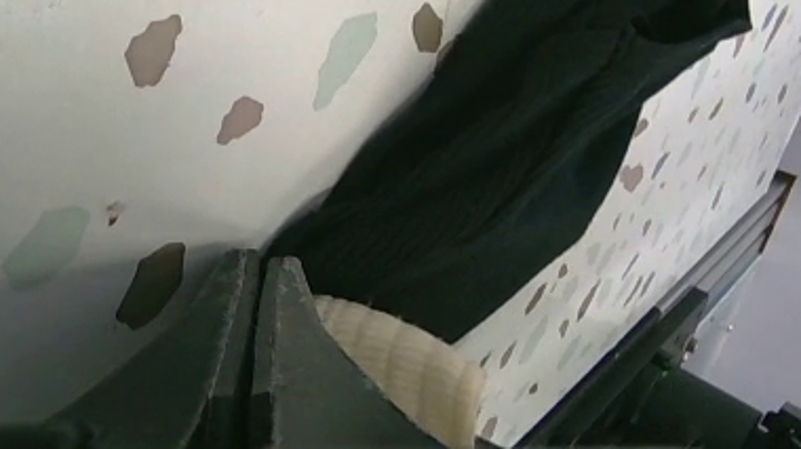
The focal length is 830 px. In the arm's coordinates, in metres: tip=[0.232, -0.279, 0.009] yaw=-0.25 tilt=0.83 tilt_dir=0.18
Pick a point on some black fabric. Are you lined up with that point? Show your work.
Black fabric: pixel (492, 171)
Spot straight below the gripper: (242, 257)
Gap right in the image ≈ 0.064 m
Gap up in the image ≈ -0.005 m (measured parallel to the ground, though from here the point appears above the landing spot)
Image right, in the arm's axes = (cos(yaw), sin(yaw)) = (cos(-0.25), sin(-0.25)) = (0.969, -0.247)
Image up, in the arm's axes = (-sin(yaw), cos(yaw)) = (0.247, 0.969)
Move = gap right × image right + gap up × image up = 0.064 × (0.969, -0.247) + (-0.005) × (0.247, 0.969) = (0.061, -0.021) m
Goal = tip + move = (0.232, -0.279) + (0.061, -0.021) = (0.293, -0.300) m
Distance to move = √(0.061² + (-0.021)²) = 0.065 m
Lined up (within 0.02 m)? 0.065 ≥ 0.02, so no
